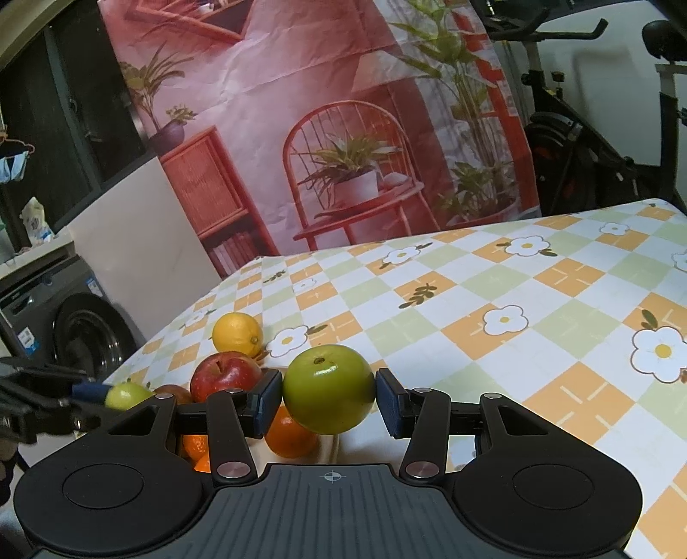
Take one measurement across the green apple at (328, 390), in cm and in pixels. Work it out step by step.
True span ~ 4.2 cm
Edges: (328, 344), (328, 434)
Span in the image = 434 - 344 = 90 px
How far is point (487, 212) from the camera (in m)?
1.065
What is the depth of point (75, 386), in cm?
17.9
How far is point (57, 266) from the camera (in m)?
0.995
